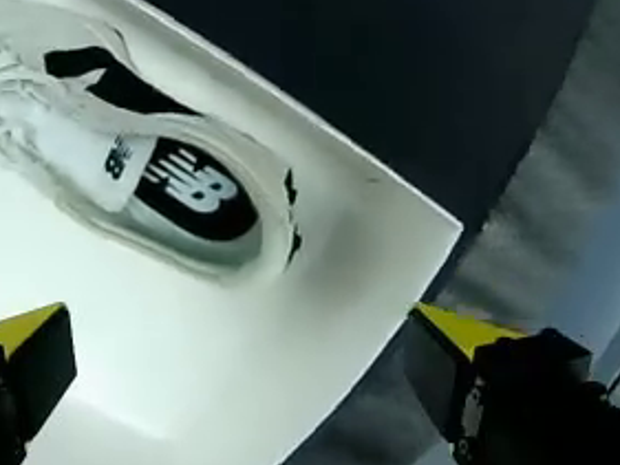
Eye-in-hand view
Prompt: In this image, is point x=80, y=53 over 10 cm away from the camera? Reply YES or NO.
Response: YES

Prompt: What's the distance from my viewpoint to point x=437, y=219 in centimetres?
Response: 23.2 cm

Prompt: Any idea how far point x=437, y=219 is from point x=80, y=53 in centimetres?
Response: 22.5 cm

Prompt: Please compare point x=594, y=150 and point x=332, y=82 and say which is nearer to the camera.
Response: point x=332, y=82

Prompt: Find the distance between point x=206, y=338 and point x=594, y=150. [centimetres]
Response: 39.5 cm

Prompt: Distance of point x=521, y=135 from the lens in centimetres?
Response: 36.9 cm

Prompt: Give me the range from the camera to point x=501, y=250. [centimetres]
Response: 39.7 cm

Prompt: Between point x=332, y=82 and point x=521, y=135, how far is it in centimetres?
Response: 17.7 cm

